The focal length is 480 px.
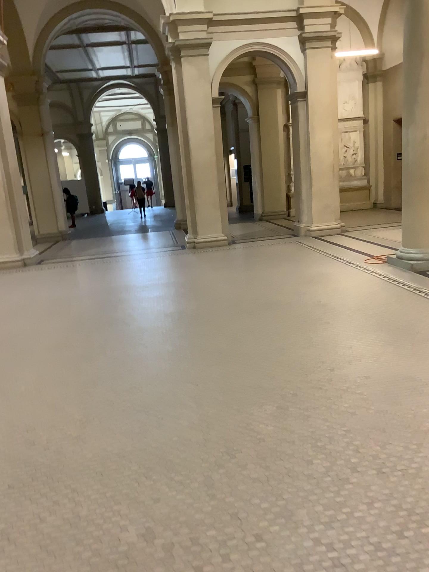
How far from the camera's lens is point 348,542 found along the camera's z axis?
1988 millimetres

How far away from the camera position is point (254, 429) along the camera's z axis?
290 cm

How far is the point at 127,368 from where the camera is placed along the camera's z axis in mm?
4004

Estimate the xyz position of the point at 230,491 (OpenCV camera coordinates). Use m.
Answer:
(0.08, 1.05, 2.36)

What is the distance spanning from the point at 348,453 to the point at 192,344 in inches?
83.5

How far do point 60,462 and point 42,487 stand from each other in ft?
0.71

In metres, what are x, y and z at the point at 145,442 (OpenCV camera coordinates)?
(-0.41, 0.98, 2.86)

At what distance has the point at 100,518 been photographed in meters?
2.25

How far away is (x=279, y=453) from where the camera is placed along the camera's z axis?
2637 mm

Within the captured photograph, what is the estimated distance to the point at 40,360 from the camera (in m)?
4.35

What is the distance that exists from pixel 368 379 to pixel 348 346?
0.67 m

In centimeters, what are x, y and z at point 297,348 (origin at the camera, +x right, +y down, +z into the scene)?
(73, 60, 414)

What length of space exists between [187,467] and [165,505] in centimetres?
30

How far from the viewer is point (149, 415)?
3.18m

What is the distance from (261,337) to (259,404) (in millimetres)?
1325

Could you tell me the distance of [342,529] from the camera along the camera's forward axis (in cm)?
206

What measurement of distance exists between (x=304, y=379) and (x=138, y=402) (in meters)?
1.22

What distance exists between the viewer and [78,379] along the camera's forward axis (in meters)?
3.85
